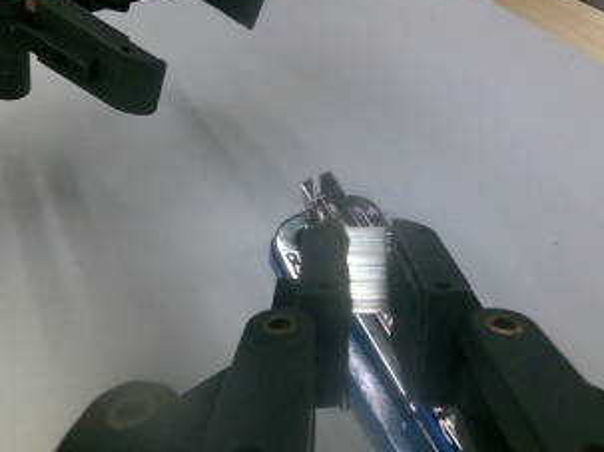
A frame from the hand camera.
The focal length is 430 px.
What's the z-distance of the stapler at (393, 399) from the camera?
153 mm
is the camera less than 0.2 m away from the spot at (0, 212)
no
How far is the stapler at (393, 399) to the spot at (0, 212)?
240 mm
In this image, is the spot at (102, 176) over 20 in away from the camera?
no
